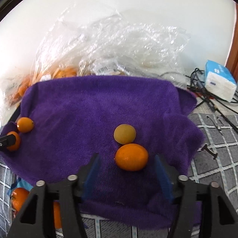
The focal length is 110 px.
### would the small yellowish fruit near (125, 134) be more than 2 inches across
no

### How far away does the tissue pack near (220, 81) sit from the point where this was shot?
around 7.7 inches

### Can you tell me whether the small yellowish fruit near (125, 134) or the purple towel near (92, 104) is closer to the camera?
the small yellowish fruit

